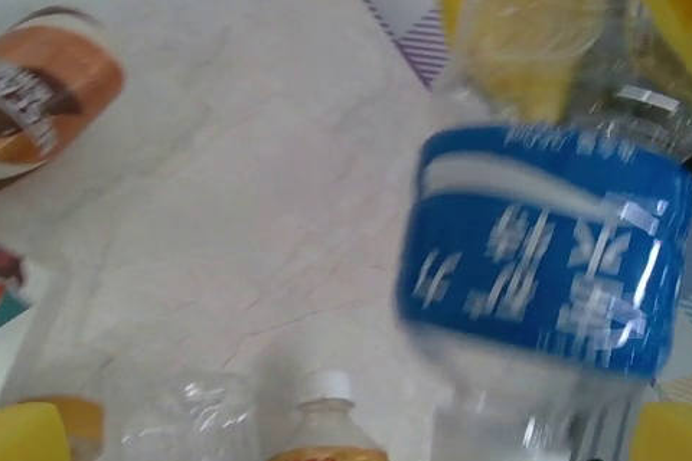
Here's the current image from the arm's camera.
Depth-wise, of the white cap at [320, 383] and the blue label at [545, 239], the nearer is the blue label.
